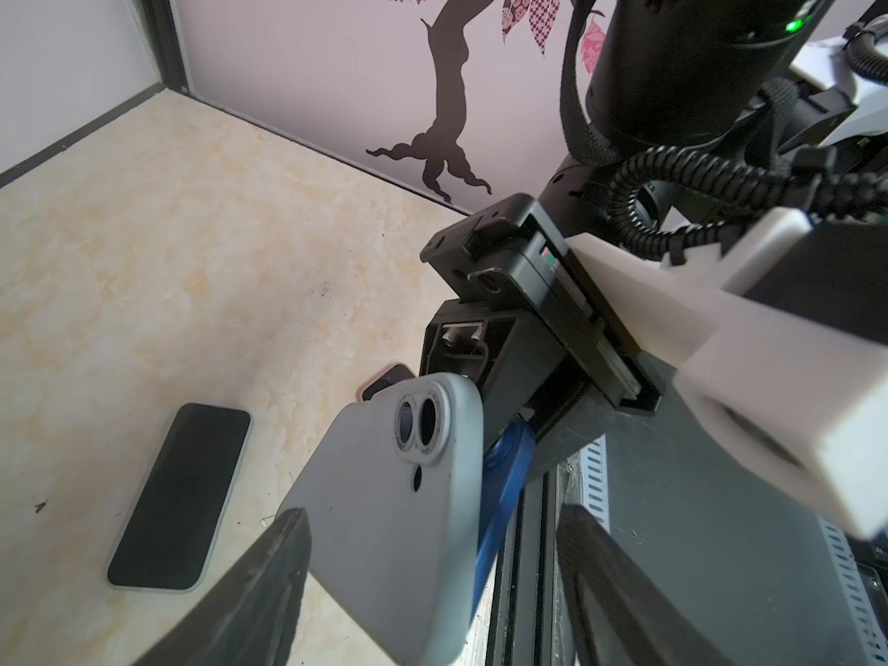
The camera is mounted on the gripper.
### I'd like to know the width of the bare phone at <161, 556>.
7.3 centimeters

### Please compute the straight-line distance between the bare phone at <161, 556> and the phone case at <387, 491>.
31.3 centimeters

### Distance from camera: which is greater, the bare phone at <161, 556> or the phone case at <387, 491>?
The bare phone

